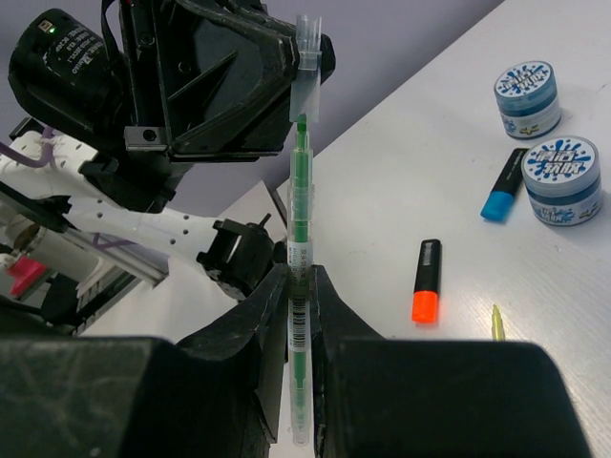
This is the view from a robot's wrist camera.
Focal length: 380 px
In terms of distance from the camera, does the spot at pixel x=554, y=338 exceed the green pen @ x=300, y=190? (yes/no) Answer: Yes
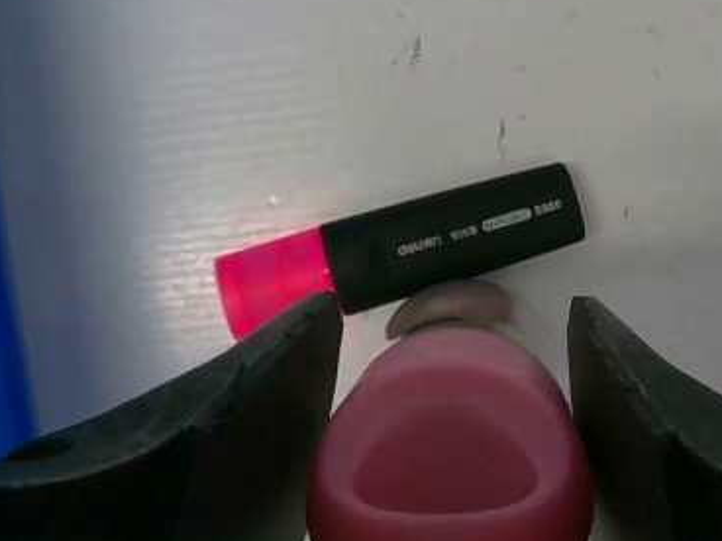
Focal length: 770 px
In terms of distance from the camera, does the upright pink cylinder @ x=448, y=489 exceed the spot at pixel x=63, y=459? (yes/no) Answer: Yes
